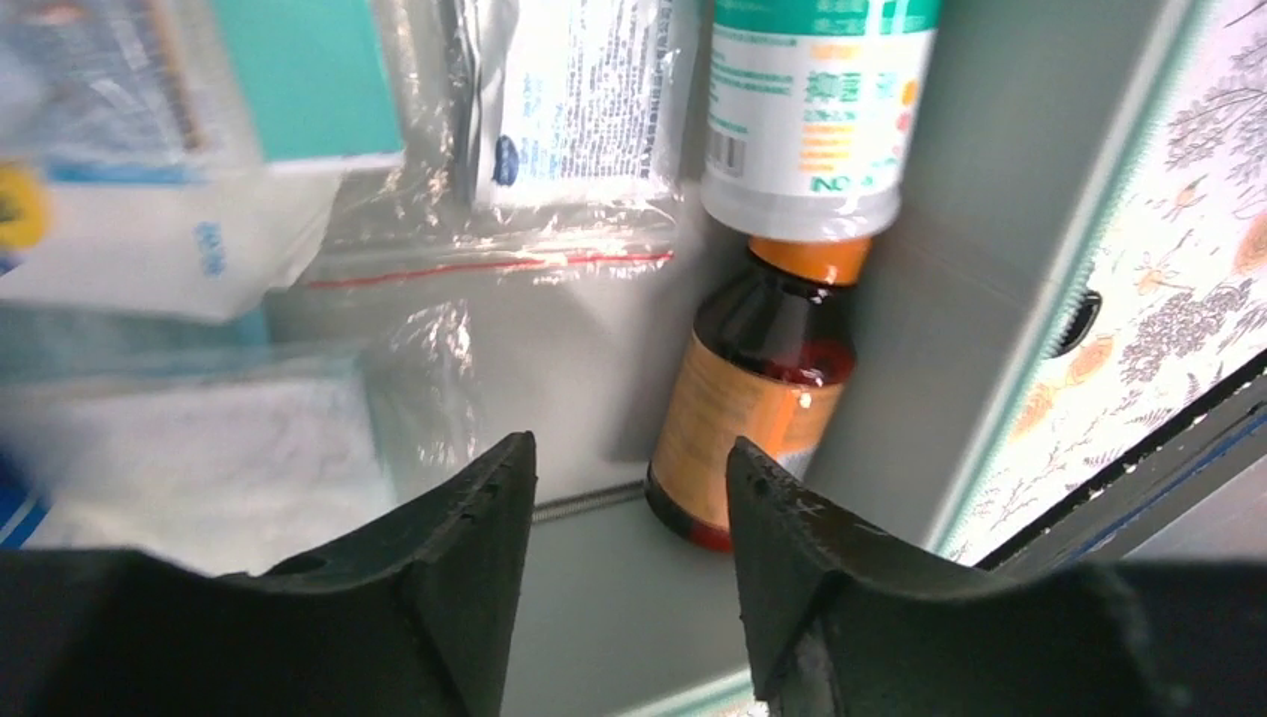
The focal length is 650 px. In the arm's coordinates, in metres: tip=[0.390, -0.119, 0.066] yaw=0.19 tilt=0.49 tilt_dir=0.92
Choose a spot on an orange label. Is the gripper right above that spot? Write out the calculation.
Orange label: pixel (755, 404)
Where the gripper would land: (574, 359)
Error right in the image ≈ 0.037 m
Error up in the image ≈ 0.000 m
Image right, in the arm's axes = (cos(yaw), sin(yaw)) = (cos(0.19), sin(0.19)) = (0.982, 0.189)
Image up, in the arm's axes = (-sin(yaw), cos(yaw)) = (-0.189, 0.982)
Move = error right × image right + error up × image up = 0.037 × (0.982, 0.189) + 0.000 × (-0.189, 0.982) = (0.036, 0.007) m
Goal = tip + move = (0.390, -0.119) + (0.036, 0.007) = (0.426, -0.112) m
Length of the move = √(0.036² + 0.007²) = 0.037 m
Lined up (within 0.02 m)? 0.037 ≥ 0.02, so no
